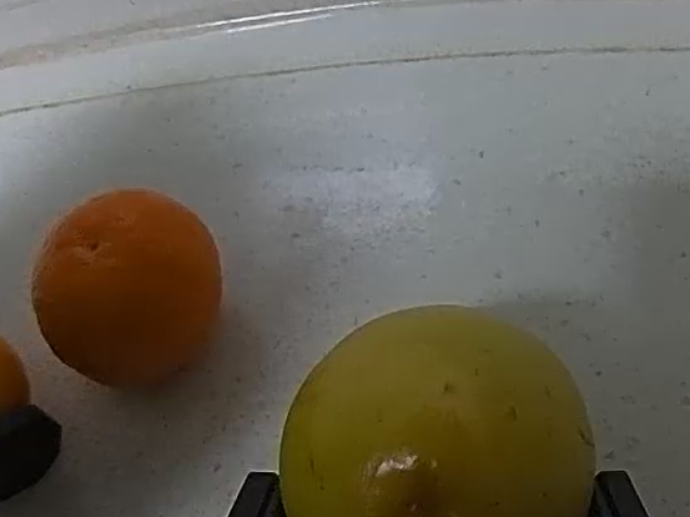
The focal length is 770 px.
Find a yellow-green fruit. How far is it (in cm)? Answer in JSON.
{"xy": [434, 452], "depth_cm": 8.9}
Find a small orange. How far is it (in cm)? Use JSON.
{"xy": [129, 273], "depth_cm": 13.3}
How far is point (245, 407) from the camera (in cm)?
15.1
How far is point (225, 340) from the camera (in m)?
0.161
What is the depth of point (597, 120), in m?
0.187
